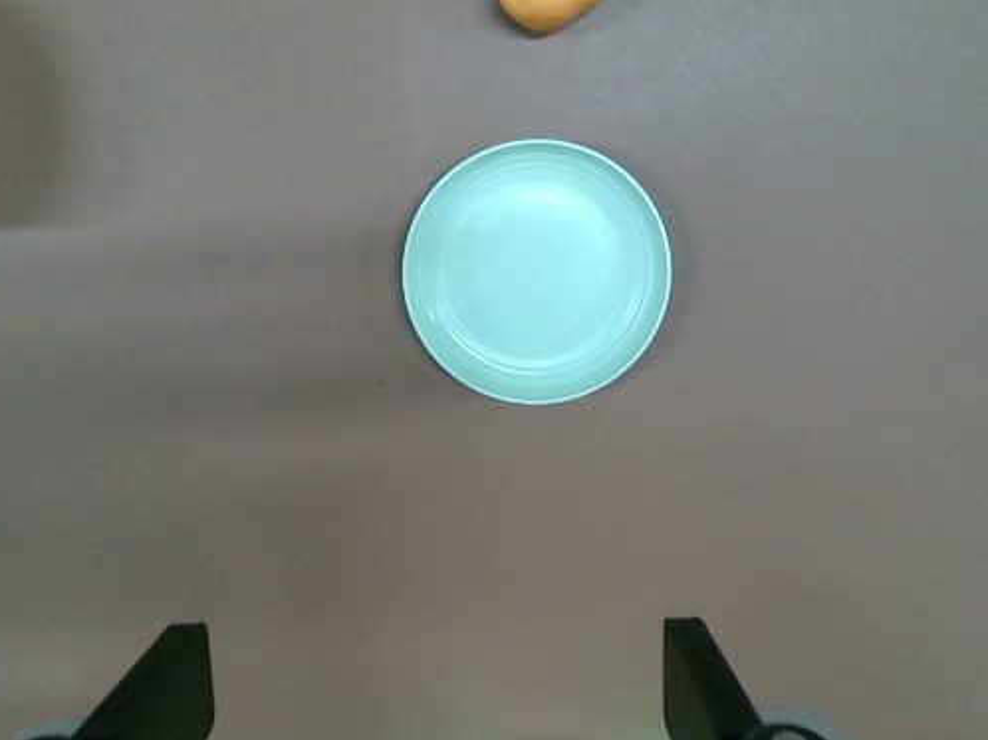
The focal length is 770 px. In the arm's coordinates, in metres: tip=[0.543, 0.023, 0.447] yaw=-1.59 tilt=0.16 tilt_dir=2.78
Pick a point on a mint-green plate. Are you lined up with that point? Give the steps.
Mint-green plate: at (536, 274)
Where the gripper would land: (512, 259)
Gap right in the image ≈ 0.018 m
Gap up in the image ≈ -0.012 m
Image right, in the arm's axes = (cos(yaw), sin(yaw)) = (cos(-1.59), sin(-1.59)) = (-0.019, -1.000)
Image up, in the arm's axes = (-sin(yaw), cos(yaw)) = (1.000, -0.019)
Move = gap right × image right + gap up × image up = 0.018 × (-0.019, -1.000) + (-0.012) × (1.000, -0.019) = (-0.012, -0.018) m
New position = tip + move = (0.543, 0.023) + (-0.012, -0.018) = (0.531, 0.005) m
Distance to move = √((-0.012)² + (-0.018)²) = 0.022 m
Lined up (within 0.02 m)? 0.022 ≥ 0.02, so no
